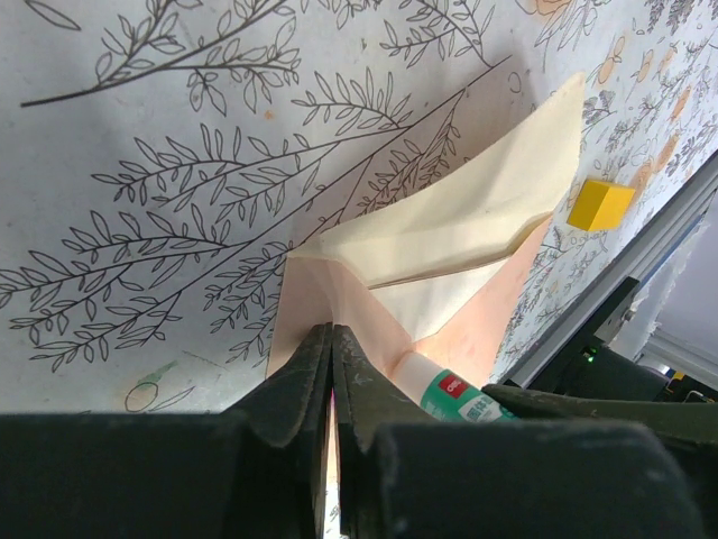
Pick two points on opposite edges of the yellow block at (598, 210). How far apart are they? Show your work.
Actual size ≈ 2.6 cm
Endpoints: (590, 231), (610, 183)
Size in the image = √((610 − 590)² + (231 − 183)²) = 52 px
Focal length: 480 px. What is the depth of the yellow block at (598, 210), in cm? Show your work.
Distance from the camera = focal length × actual size ÷ size in the image = 480 × 2.6 ÷ 52 = 24.0 cm
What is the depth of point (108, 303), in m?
0.098
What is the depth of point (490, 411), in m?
0.171
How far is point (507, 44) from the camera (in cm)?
15.0
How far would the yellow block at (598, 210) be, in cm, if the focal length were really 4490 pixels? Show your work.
Distance from the camera = focal length × actual size ÷ size in the image = 4490 × 2.6 ÷ 52 = 224.5 cm
